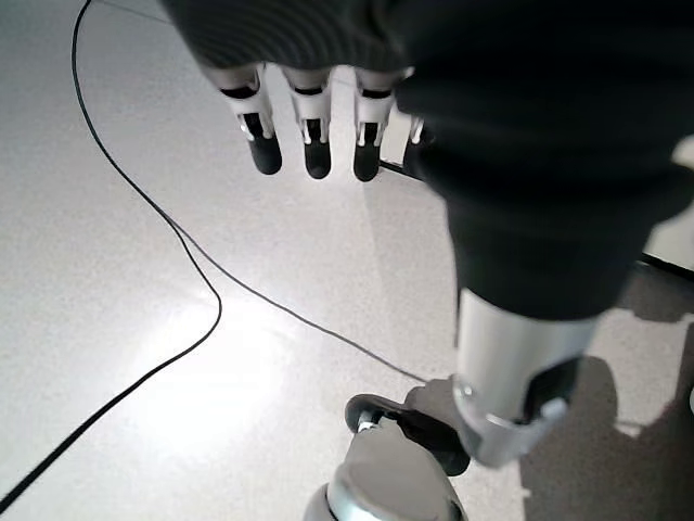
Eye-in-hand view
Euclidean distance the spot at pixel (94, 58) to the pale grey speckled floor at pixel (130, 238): 418 mm
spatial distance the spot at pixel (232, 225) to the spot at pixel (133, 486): 427 mm
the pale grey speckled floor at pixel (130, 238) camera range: 586 mm
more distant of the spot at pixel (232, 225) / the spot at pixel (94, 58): the spot at pixel (94, 58)
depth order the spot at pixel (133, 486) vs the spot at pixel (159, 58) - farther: the spot at pixel (159, 58)
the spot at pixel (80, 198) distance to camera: 609 mm
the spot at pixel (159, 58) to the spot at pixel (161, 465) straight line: 753 mm
